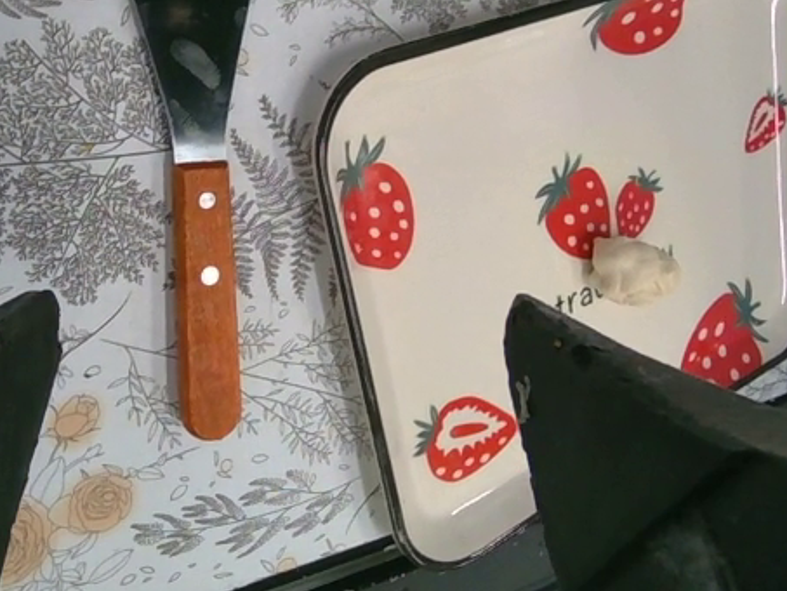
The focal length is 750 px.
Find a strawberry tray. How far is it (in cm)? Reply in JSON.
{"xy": [591, 119], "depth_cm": 40.0}
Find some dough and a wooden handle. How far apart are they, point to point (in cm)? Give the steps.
Dough: pixel (636, 273), depth ~ 39.4 cm
Wooden handle: pixel (202, 179), depth ~ 29.5 cm
Gap across the image ~ 22.3 cm
Depth gap = 39.4 - 29.5 = 9.9 cm
Total distance = sqrt(gap across the image**2 + depth gap**2) = sqrt(22.3**2 + 9.9**2) = 24.4 cm
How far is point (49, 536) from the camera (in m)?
0.30
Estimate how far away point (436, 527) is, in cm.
38.6
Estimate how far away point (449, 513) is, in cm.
39.2
